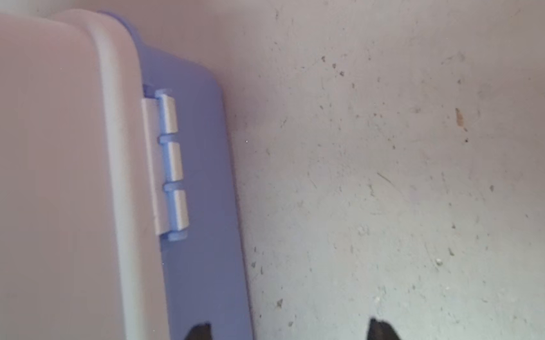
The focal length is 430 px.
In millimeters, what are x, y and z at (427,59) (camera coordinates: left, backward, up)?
(-65, -176, 44)

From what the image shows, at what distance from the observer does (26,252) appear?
0.385 ft

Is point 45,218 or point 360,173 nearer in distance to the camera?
point 45,218

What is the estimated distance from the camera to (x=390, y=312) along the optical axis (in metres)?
0.190

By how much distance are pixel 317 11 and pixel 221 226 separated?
0.103m

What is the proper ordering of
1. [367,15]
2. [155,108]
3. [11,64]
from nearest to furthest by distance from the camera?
[11,64], [155,108], [367,15]

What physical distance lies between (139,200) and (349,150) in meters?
0.093

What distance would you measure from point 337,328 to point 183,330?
0.071 meters

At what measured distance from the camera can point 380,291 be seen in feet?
0.629

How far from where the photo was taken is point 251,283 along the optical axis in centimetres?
21.9

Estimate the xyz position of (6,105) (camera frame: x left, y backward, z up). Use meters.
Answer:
(0.071, -0.117, 0.017)

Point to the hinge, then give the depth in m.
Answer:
[170,165], 0.158 m

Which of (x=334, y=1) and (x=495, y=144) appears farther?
(x=334, y=1)

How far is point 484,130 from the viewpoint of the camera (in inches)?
6.66

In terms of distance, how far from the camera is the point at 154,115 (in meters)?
0.156

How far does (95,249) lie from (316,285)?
0.104 metres

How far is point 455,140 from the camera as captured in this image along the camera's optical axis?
17.4 centimetres

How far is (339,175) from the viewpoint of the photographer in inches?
7.75
